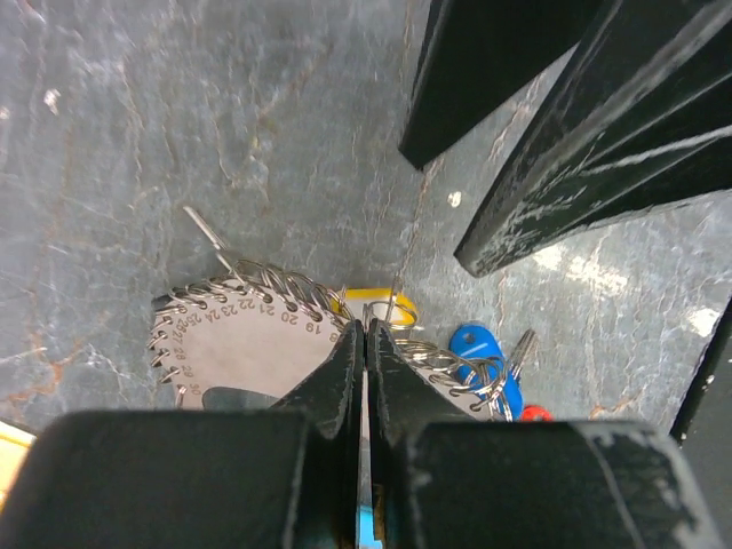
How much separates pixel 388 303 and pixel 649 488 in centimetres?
18.5

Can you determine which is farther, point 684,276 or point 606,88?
point 684,276

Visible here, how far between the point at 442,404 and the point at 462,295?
0.470ft

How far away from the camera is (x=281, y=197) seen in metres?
0.219

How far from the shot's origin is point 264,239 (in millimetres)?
220

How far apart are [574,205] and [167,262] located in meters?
0.187

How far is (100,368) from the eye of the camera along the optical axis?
219 millimetres

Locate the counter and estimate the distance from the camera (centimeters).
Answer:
(116, 137), 21.7 centimeters

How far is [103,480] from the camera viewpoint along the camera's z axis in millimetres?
31

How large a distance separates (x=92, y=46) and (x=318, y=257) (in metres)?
0.151

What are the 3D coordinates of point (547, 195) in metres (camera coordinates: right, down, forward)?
(0.038, -0.017, 0.096)

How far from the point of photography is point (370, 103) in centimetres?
21.9

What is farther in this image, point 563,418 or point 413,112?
point 563,418

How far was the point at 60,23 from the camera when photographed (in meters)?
0.215

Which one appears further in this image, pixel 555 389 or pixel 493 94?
pixel 555 389

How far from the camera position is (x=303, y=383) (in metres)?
0.094

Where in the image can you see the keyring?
[246, 332]

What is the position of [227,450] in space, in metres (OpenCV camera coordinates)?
(-0.010, 0.013, 0.032)

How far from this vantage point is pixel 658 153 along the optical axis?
0.089 m
